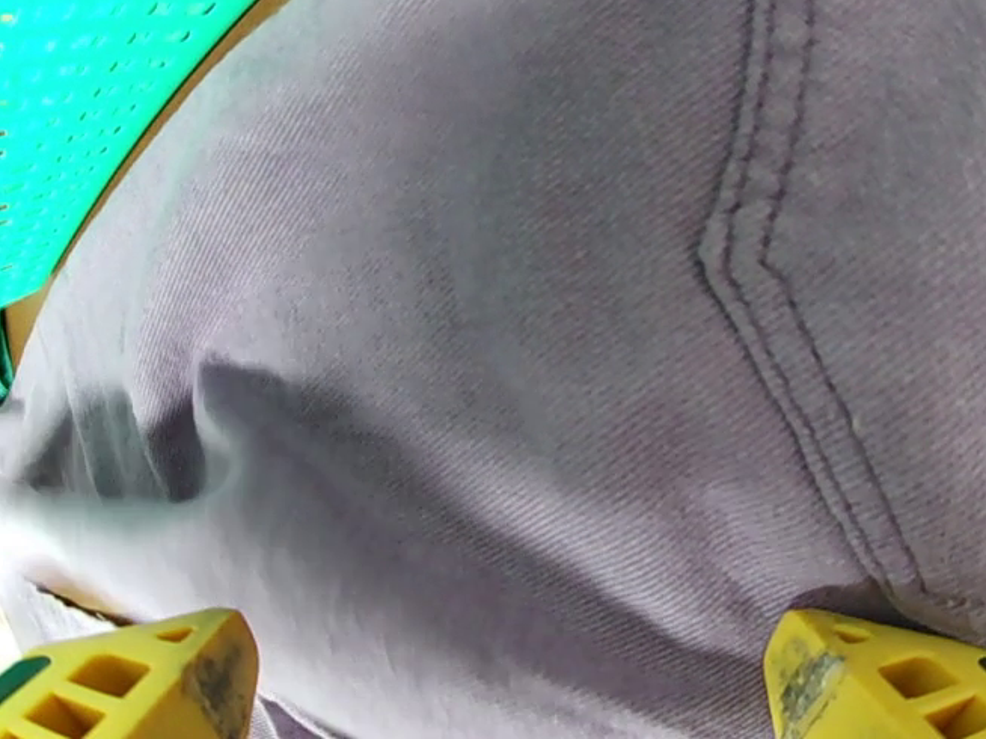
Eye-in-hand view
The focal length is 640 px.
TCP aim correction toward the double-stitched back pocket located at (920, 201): 53 mm right / 65 mm up
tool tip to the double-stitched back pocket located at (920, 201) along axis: 18 mm
